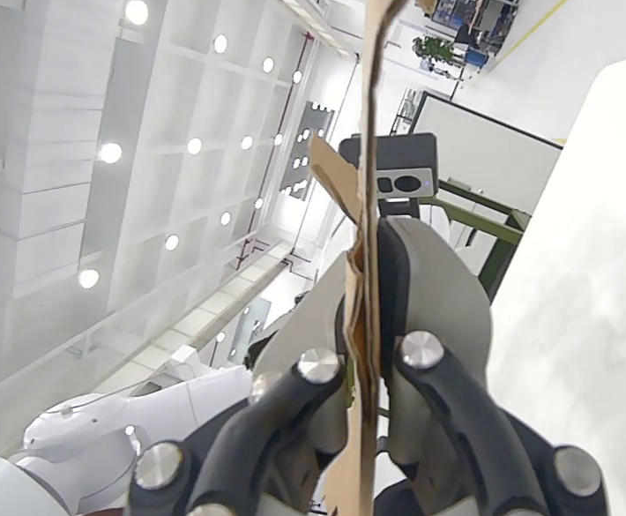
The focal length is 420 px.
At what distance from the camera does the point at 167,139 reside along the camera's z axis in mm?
5322

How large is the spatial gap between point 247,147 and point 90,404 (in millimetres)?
6627

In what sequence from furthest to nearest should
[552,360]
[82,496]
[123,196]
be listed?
1. [123,196]
2. [82,496]
3. [552,360]

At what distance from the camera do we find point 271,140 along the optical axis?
7.16 m

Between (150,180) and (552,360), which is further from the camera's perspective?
(150,180)

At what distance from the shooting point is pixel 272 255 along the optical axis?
7141mm

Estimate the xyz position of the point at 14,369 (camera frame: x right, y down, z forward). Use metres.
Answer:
(-3.084, 1.137, 4.795)

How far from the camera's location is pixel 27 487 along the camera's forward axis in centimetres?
45.2

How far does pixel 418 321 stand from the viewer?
9.7 cm

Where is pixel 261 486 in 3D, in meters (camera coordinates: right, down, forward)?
(-0.008, 0.035, 0.068)

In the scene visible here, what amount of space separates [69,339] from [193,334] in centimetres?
152.3

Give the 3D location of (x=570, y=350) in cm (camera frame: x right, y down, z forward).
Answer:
(25.2, 9.2, 38.1)

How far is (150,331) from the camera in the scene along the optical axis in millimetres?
6315

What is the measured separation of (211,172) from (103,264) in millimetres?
1918

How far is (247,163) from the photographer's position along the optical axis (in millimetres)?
7016

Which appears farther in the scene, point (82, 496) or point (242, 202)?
point (242, 202)

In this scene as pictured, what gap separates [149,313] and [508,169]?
18.721ft

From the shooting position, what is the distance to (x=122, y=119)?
469.5 centimetres

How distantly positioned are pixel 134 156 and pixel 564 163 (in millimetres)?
5070

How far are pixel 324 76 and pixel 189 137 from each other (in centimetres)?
247.4

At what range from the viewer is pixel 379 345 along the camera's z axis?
9.5 centimetres

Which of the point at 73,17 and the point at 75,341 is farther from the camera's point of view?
the point at 75,341

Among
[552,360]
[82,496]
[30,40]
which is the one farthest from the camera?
[30,40]
